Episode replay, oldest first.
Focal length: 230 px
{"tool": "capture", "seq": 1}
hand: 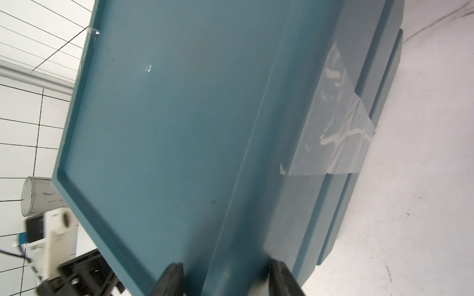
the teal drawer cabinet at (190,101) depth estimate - 10.6 cm
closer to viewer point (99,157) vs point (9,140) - point (99,157)
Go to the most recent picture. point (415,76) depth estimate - 24.6 cm
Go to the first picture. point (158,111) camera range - 11.9 cm
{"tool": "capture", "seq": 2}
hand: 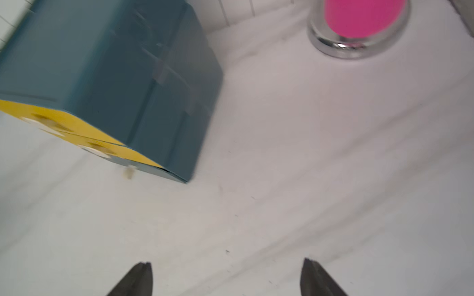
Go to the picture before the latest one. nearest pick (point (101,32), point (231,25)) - point (231,25)
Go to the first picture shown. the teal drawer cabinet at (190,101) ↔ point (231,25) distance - 3.5 cm
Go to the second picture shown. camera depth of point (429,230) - 27.0 cm
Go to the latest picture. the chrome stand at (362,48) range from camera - 36.3 cm
